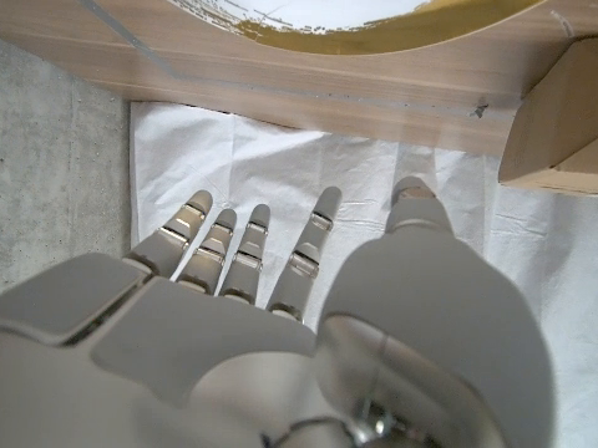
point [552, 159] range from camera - 22 cm
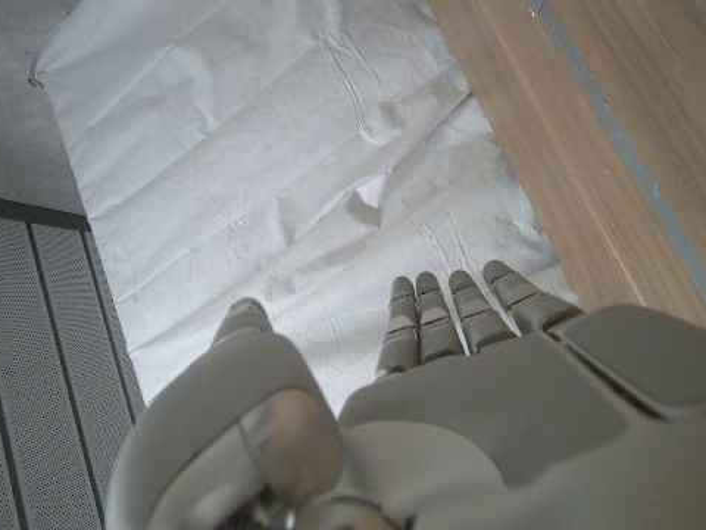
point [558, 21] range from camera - 28 cm
